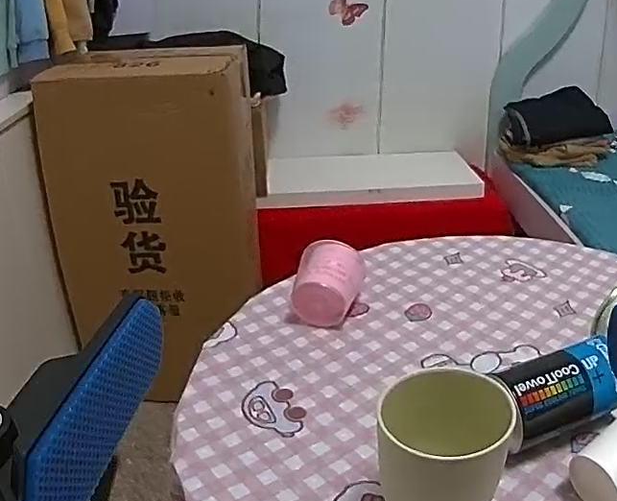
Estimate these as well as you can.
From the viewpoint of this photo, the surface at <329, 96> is 1.9 m away.
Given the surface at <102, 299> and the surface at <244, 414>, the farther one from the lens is the surface at <102, 299>.
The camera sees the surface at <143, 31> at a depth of 1.7 m.
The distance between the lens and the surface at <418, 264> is 0.7 m.
